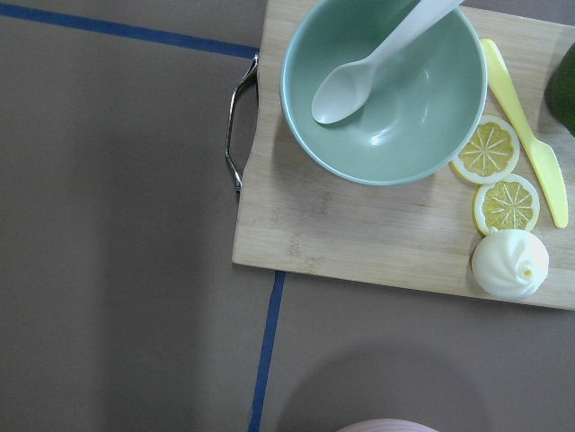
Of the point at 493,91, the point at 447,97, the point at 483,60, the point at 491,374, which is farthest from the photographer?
the point at 491,374

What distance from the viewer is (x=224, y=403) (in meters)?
0.374

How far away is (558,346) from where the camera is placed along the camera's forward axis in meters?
0.381

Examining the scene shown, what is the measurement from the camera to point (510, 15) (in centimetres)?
35.1

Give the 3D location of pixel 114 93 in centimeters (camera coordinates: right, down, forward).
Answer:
(-14.7, -10.3, 35.1)

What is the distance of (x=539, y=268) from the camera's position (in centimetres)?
33.4

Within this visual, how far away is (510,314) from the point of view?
14.84 inches

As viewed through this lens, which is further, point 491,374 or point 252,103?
point 491,374

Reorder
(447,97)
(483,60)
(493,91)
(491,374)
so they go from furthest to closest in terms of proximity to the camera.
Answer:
(491,374) > (493,91) > (447,97) > (483,60)

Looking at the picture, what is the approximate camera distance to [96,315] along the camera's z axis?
14.34 inches

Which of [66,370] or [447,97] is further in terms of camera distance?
[66,370]

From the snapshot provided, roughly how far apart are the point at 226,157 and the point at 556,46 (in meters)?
0.298

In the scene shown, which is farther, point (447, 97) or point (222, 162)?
point (222, 162)

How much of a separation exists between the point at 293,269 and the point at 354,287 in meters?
0.058

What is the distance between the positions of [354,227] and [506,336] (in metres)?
0.175

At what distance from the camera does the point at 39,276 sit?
360 millimetres

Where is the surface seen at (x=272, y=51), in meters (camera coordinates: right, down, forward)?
(-0.013, -0.134, 0.342)

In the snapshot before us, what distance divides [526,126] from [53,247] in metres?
0.422

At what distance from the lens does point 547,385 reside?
38.4cm

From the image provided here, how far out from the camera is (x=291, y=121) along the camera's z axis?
281mm

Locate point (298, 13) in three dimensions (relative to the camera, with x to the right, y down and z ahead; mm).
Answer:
(8, -164, 341)

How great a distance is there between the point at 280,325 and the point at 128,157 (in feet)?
0.647

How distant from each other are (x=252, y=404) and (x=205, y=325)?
0.084 m
